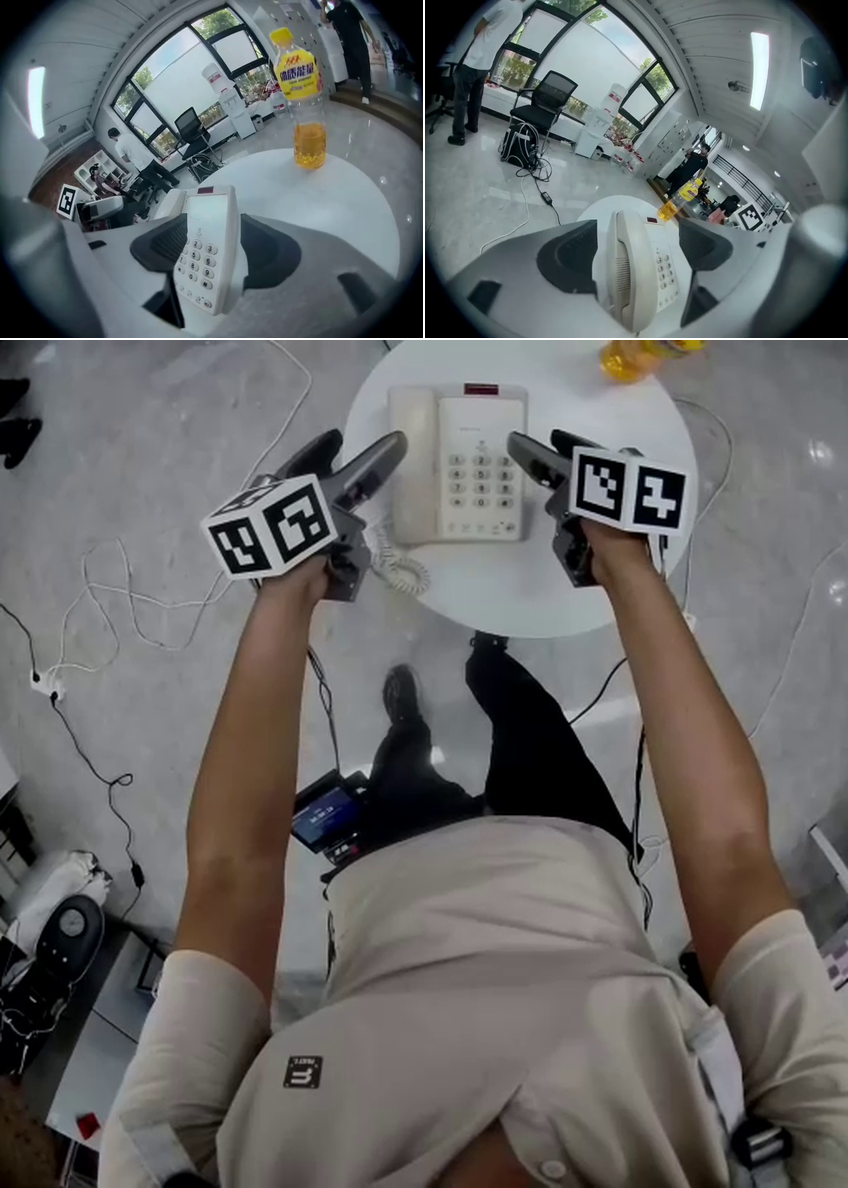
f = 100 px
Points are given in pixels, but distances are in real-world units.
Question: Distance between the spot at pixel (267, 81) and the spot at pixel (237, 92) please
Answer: They're about 0.91 m apart.

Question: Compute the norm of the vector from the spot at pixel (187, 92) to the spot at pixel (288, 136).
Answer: I'd say 2.01 m.

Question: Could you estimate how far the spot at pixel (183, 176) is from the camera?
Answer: Maybe 2.12 m.

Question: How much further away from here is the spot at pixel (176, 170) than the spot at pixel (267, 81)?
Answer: It's 1.05 m farther away.

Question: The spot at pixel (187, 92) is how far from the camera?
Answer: Roughly 1.76 m.

